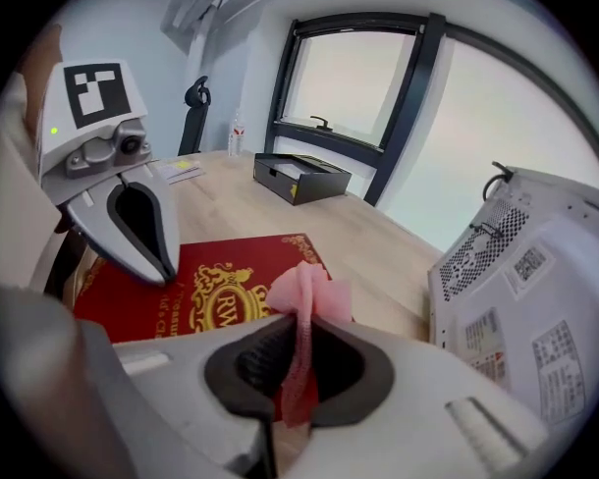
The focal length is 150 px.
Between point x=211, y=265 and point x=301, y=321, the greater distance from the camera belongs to point x=211, y=265.
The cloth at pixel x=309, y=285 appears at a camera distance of 11 centimeters.
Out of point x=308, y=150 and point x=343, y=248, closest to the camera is point x=343, y=248.
